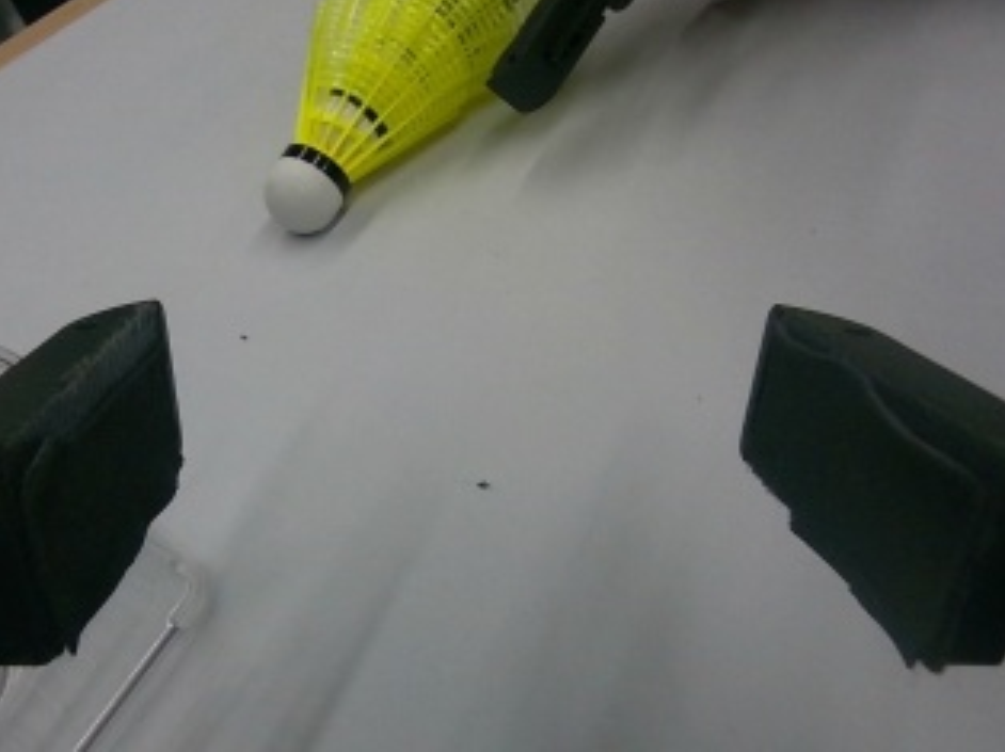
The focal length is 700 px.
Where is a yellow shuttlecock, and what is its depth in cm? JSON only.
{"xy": [408, 40], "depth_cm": 25.0}
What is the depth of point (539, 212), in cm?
23.6
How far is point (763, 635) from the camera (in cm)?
13.8
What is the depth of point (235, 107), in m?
0.33
